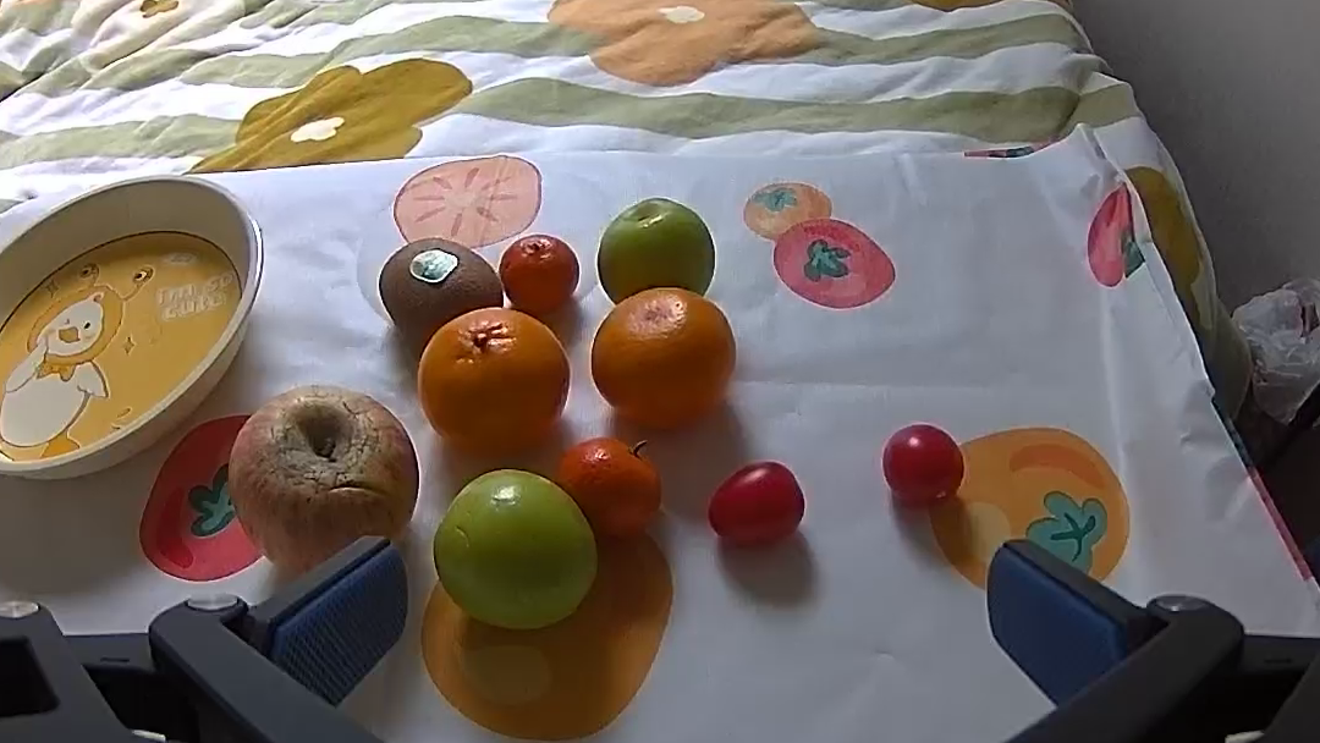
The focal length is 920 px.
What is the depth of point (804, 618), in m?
0.323
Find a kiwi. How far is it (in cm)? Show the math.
Location: (440, 290)
Endpoints: (385, 311), (481, 258)
Span in pixels = √((481 - 385)² + (311 - 258)²) = 110 px
True span ≈ 5.0 cm
Depth = focal length × true span / span in pixels = 920 × 5.0 / 110 = 41.8 cm
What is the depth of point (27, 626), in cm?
7.2
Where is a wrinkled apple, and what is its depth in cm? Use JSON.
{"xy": [324, 479], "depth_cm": 29.2}
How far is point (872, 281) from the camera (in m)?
0.444
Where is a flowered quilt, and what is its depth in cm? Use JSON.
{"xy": [495, 33], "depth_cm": 95.1}
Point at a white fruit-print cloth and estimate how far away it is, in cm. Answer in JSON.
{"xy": [862, 363], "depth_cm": 40.8}
